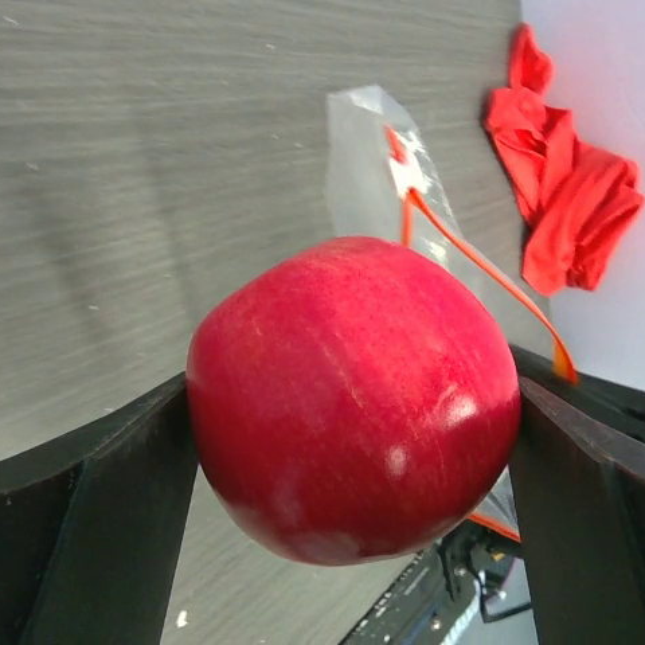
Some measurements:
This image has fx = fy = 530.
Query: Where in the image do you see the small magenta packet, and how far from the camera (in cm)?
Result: I can't spot any small magenta packet.
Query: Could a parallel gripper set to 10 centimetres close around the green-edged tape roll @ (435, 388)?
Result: I can't spot any green-edged tape roll.
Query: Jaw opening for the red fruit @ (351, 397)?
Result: about 7.1 centimetres
